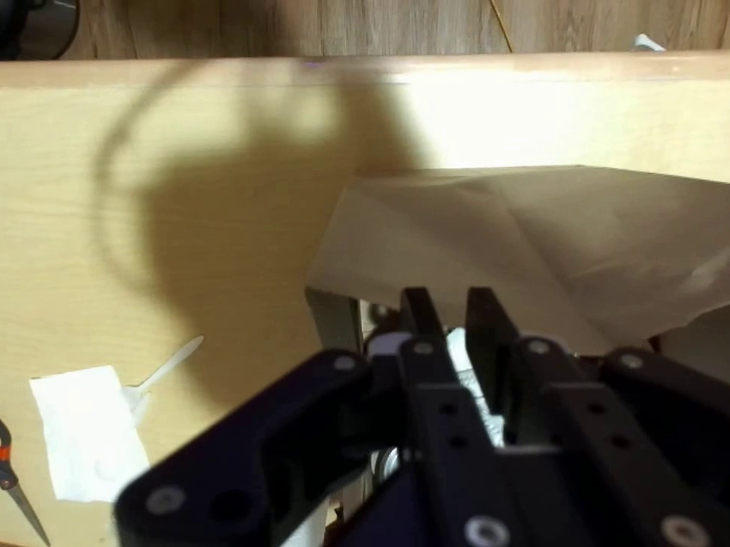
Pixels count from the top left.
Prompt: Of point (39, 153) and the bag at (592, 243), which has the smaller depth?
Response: the bag at (592, 243)

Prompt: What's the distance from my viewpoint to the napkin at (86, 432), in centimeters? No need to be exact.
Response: 65 centimeters

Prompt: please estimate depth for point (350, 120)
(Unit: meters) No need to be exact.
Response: 0.53 meters

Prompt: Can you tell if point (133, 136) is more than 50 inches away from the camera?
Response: no

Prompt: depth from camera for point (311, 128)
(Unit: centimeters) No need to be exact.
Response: 53 centimeters

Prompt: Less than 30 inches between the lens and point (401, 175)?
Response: yes

